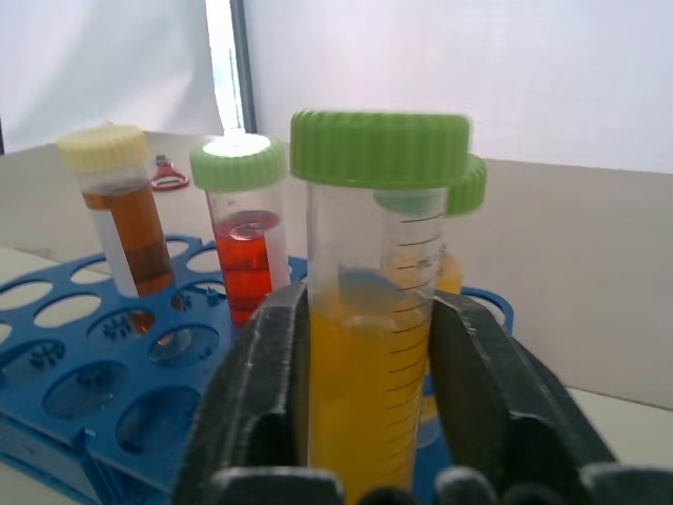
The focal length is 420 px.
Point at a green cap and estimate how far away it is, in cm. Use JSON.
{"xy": [355, 149], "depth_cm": 6.7}
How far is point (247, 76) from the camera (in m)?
0.938
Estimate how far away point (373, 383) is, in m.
0.084
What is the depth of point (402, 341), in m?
0.082
